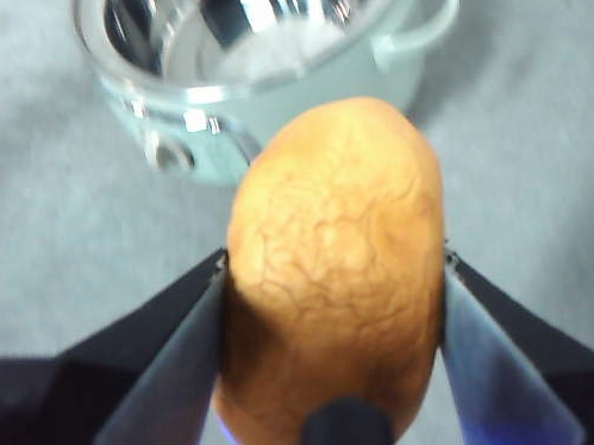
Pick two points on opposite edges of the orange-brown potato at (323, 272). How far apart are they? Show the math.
Physical size ≈ 4.3 cm
Endpoints: (230, 264), (441, 283)
Apparent size = √((441 − 230)² + (283 − 264)²) = 212 px
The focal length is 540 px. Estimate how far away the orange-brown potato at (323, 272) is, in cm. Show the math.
Distance = focal length × physical size / apparent size = 540 × 4.3 / 212 = 11.0 cm
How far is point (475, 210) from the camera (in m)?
0.389
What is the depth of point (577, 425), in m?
0.071
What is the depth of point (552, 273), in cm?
35.7
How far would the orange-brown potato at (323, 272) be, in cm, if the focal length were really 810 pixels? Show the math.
Distance = focal length × physical size / apparent size = 810 × 4.3 / 212 = 16.4 cm
